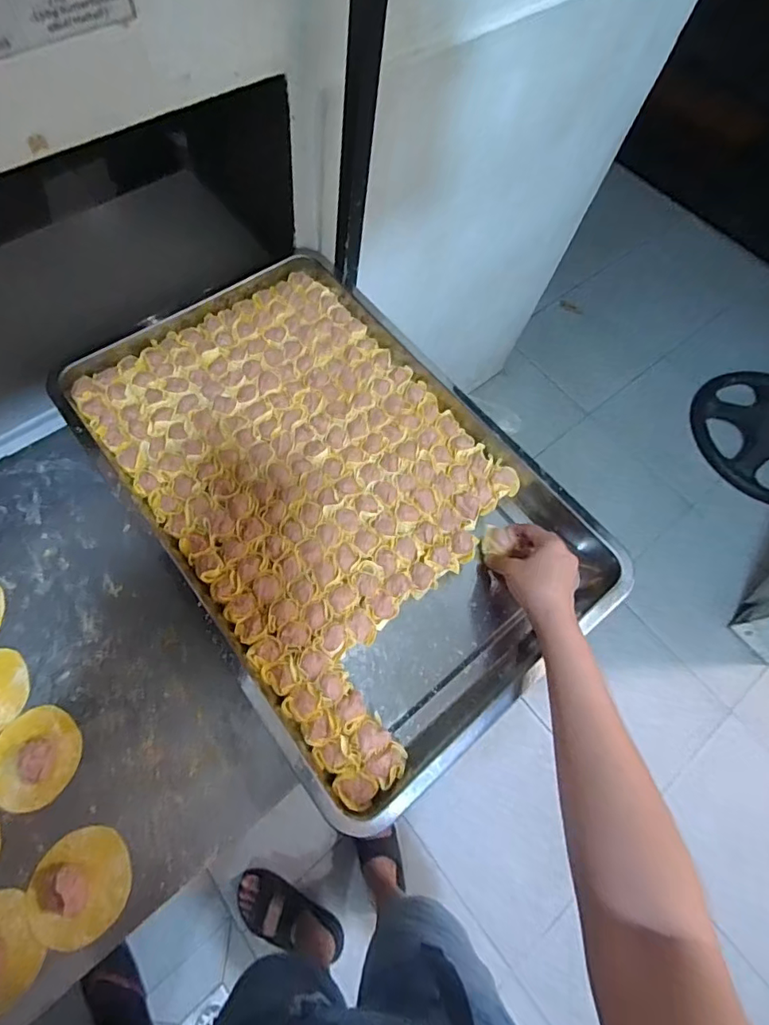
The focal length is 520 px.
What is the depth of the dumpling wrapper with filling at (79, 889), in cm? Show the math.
Opposite edges: (79, 828), (79, 950)
True size ≈ 10.1 cm
Size in the image = 950 − 828 = 122 px
Depth = focal length × true size ÷ size in the image = 520 × 10.1 ÷ 122 = 43.0 cm
